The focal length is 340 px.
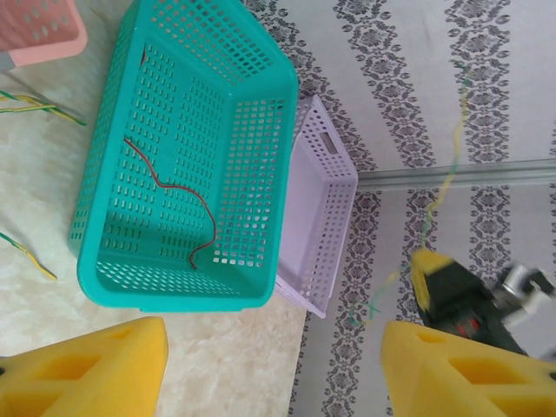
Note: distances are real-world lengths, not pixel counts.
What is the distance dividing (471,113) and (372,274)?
39.1cm

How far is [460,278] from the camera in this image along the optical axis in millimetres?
350

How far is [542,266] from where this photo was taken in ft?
2.047

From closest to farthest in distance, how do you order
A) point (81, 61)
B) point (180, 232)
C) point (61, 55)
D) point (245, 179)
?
1. point (61, 55)
2. point (81, 61)
3. point (180, 232)
4. point (245, 179)

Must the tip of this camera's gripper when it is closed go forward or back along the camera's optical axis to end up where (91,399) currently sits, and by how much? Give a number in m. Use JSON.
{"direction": "back", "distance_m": 0.036}

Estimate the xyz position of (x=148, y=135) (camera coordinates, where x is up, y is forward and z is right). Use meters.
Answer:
(0.093, 0.416, -0.151)

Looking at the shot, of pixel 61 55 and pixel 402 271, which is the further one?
pixel 402 271

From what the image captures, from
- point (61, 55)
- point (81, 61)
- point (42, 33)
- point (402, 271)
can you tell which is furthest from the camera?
point (402, 271)

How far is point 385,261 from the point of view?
785mm

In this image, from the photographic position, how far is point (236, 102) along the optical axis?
20.91 inches

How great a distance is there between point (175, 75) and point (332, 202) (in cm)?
44.8

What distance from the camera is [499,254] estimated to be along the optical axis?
0.670 meters

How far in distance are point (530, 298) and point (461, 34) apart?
35.9 cm

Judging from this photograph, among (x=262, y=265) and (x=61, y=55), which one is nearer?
(x=61, y=55)

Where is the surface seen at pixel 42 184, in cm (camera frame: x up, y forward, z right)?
(2.6, 32.2, -21.9)

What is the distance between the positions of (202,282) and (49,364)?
1.166ft

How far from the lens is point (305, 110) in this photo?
61.3cm

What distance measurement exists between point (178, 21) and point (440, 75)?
0.404 m

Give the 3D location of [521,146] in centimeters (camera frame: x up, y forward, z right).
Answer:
(12.5, 64.9, 47.9)

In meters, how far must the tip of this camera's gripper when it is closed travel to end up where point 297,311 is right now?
0.649

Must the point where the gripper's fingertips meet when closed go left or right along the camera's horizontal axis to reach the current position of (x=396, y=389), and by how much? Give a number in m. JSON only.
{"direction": "right", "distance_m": 0.030}

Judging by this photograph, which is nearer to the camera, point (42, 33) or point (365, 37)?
point (42, 33)

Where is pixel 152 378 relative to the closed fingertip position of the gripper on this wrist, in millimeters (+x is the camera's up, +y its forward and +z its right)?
(-8, -9, -31)

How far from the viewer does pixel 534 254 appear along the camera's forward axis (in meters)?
0.637

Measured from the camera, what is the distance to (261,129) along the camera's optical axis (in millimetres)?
508

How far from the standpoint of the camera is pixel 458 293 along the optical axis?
1.125ft

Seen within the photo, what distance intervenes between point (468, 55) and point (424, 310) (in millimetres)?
383
